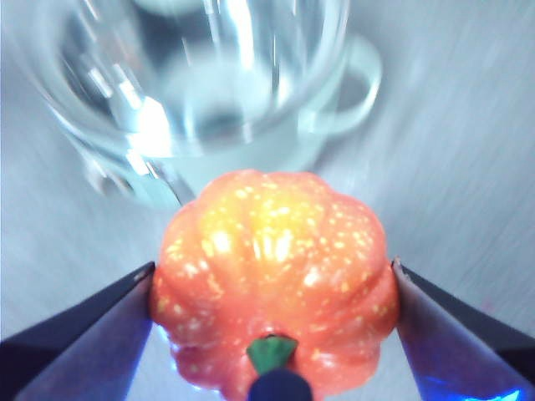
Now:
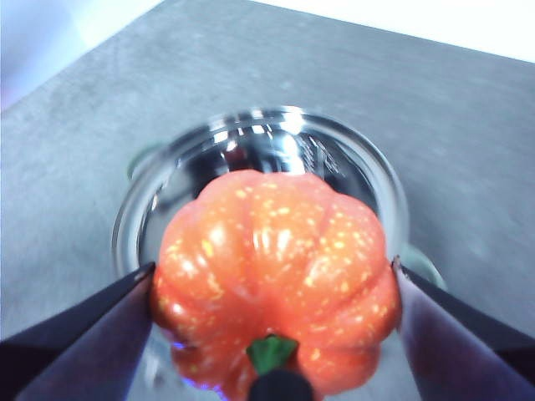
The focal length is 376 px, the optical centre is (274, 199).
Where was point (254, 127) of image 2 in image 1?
out of view
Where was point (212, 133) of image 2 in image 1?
out of view
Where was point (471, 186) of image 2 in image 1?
[412, 25]
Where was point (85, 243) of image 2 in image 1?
[7, 89]
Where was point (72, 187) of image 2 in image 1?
out of view
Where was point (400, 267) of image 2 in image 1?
on the gripper
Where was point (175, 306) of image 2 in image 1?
moved
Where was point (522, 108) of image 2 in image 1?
out of view
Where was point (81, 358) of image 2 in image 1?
on the gripper
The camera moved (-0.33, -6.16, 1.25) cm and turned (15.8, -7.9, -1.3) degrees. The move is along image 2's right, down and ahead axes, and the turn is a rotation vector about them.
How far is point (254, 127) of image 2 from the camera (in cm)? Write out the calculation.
Match in image 1: out of view, so can't triangulate
Estimated depth ≈ 37.1 cm
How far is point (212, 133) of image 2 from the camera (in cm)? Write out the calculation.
Match in image 1: out of view, so can't triangulate
Estimated depth ≈ 37.4 cm
